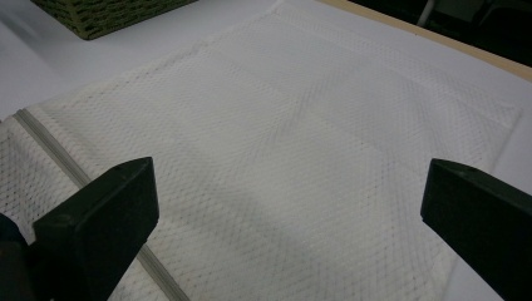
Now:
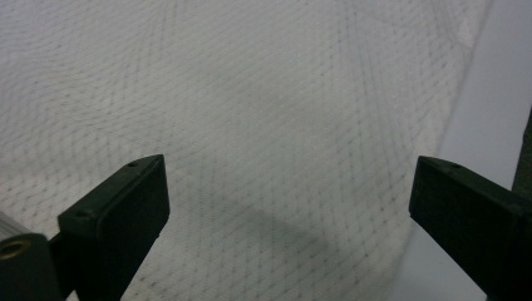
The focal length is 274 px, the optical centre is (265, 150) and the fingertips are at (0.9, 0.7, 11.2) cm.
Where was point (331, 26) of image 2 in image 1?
[377, 167]
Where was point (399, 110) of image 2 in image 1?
[422, 235]
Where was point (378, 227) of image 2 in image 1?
out of view
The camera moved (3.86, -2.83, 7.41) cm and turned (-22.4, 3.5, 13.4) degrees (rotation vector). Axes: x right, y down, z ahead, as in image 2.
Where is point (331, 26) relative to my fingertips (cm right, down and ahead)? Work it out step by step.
Match in image 1: (377, 167)
Lens distortion: small
Corrected for the turn = (377, 167) rotated by (22.4, -3.5, -13.4) degrees = (353, 32)
Disparity in x = 353 − 331 = 22 px
Pixels from centre = 353 − 265 = 88 px
Depth = (focal length × move right − pixels from centre × move ahead) ÷ disparity = (274 × 3.86 − 88 × 7.41) ÷ 22 = (1057.64 − 652.08) ÷ 22 = 405.56 ÷ 22 = 18.4 cm
Right of the camera = (x − centre x) × depth ÷ focal length = (331 − 265) × 18.4 ÷ 274 = 4.4 cm
Down from the camera = (y − centre y) × depth ÷ focal length = (26 − 150) × 18.4 ÷ 274 = -8.3 cm
From the fingertips = (right, down, depth) − fingertips = (4.4, -8.3, 18.4) − (0.9, 0.7, 11.2) = (3.5, -9.0, 7.2) cm
Between the fingers? no
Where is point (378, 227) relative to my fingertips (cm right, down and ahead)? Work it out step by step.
Match in image 1: out of view, so can't triangulate
Depth by eye ≈ 14.4 cm
Right of the camera = (x − centre x) × depth ÷ focal length = (378 − 265) × 14.4 ÷ 274 = 5.9 cm
Down from the camera = (y − centre y) × depth ÷ focal length = (227 − 150) × 14.4 ÷ 274 = 4.0 cm
From the fingertips = (right, down, depth) − fingertips = (5.9, 4.0, 14.4) − (0.9, 0.7, 11.2) = (5.0, 3.3, 3.2) cm
Between the fingers? no
